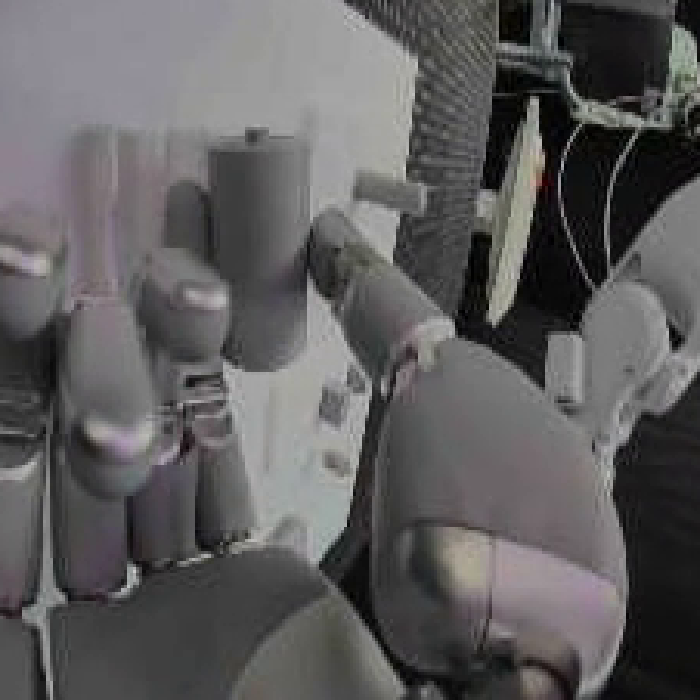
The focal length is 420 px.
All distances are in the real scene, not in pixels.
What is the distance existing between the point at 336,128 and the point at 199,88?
0.327 feet

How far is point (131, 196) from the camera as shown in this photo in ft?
0.39

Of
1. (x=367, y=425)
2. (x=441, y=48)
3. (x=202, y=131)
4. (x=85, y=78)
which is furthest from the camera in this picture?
(x=367, y=425)

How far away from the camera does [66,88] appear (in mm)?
88

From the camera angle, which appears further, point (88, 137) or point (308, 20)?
point (308, 20)

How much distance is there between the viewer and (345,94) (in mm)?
219

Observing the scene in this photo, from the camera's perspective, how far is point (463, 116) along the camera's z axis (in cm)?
46.6

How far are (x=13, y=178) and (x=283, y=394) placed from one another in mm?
180

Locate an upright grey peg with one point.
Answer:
[255, 243]

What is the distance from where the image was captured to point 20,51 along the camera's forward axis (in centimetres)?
7.3

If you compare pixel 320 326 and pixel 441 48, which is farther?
pixel 441 48

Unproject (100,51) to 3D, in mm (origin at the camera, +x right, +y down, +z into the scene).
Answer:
(-71, -71, 94)

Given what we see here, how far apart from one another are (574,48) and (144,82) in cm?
128.1

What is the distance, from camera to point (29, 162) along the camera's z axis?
0.09 meters

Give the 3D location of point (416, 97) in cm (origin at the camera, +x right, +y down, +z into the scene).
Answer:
(6.2, -16.7, 32.5)

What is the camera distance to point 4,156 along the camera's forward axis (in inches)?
3.09

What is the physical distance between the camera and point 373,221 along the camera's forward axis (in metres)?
0.29

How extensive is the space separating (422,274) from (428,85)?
0.17 m
